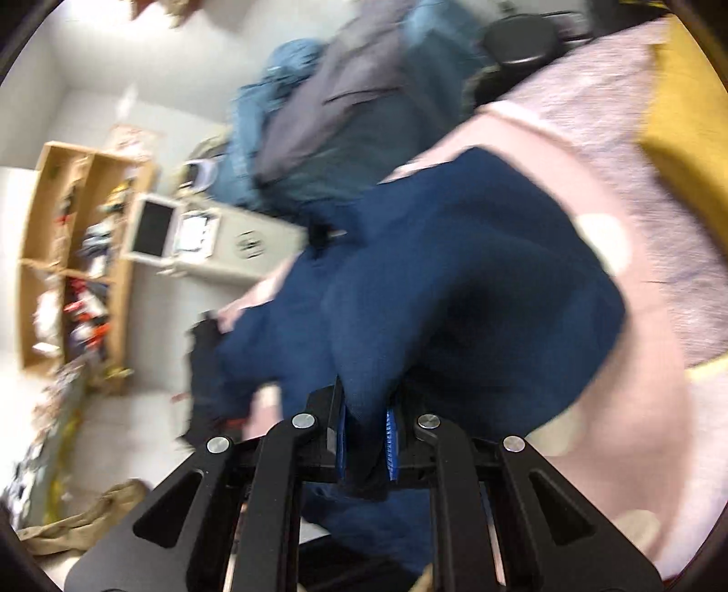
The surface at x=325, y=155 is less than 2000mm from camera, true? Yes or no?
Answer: Yes
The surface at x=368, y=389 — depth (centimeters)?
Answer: Approx. 9.1cm
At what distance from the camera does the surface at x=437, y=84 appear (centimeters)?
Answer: Approx. 61.5cm
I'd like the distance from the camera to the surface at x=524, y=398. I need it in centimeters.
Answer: Approx. 12.1cm
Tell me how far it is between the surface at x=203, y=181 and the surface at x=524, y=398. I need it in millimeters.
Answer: Approx. 2303mm
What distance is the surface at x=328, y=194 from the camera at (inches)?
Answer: Approx. 60.2in
